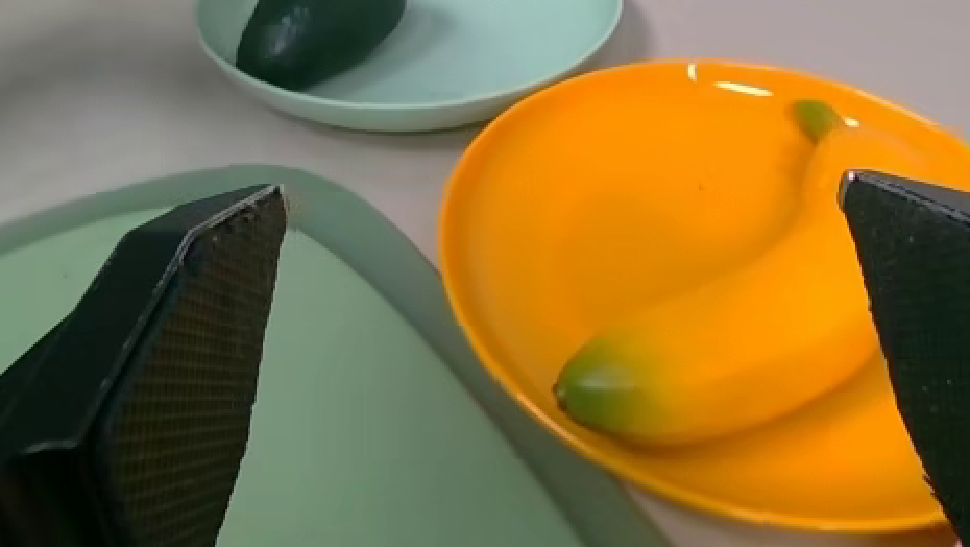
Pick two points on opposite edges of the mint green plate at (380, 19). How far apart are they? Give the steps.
Physical size ≈ 18.4 cm
Edge pixels: (197, 19), (618, 19)
Size in pixels = 618 − 197 = 421 px
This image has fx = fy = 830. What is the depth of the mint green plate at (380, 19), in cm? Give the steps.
Depth = focal length × physical size ÷ size in pixels = 830 × 18.4 ÷ 421 = 36.3 cm
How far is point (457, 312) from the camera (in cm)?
22.3
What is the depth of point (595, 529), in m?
0.19
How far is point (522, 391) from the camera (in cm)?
20.6
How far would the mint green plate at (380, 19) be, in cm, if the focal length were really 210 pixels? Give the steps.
Depth = focal length × physical size ÷ size in pixels = 210 × 18.4 ÷ 421 = 9.2 cm
